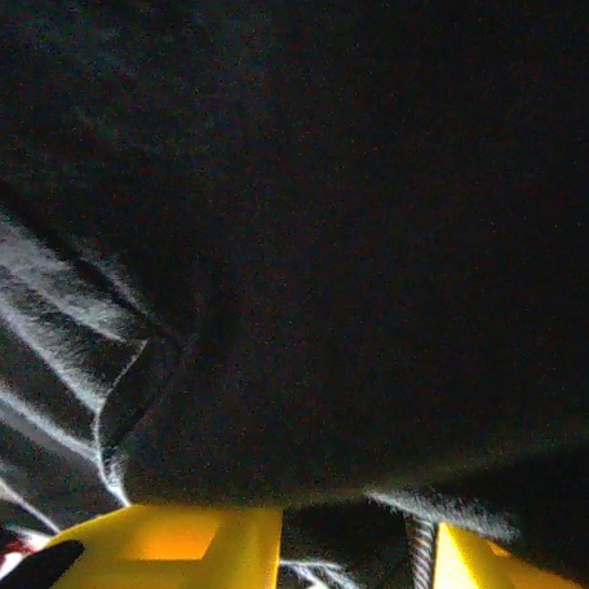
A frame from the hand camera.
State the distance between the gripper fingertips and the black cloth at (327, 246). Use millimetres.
48
